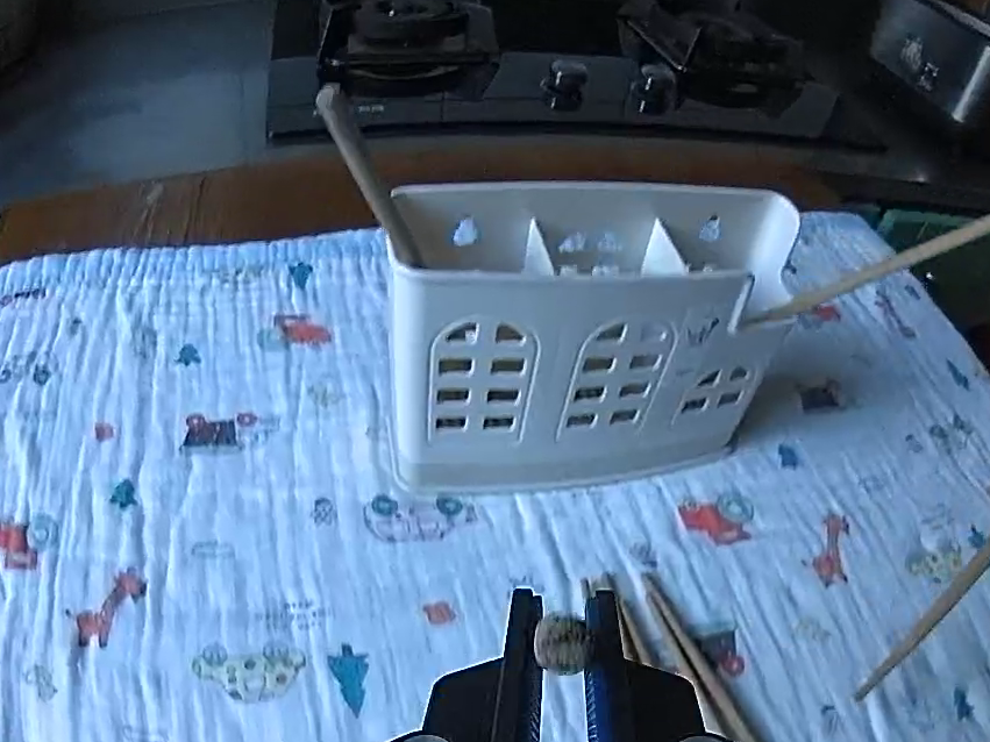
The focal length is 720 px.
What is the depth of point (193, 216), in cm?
47.3
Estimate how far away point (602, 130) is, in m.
0.69
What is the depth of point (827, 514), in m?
0.40
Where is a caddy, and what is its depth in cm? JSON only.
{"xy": [589, 333], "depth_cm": 29.2}
